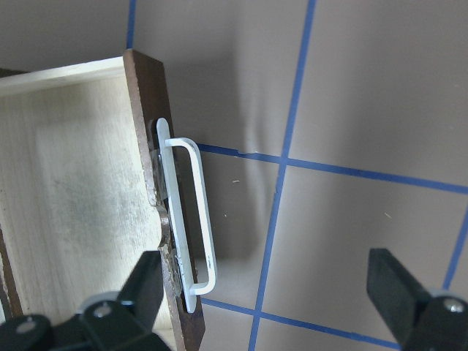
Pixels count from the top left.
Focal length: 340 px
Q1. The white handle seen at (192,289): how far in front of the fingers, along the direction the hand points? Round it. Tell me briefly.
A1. 17 cm along the approach axis.

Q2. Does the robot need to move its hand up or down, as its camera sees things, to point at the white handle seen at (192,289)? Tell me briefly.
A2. Move the hand down.

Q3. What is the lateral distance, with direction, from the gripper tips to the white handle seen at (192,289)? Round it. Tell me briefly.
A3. Looks like 6 cm left.

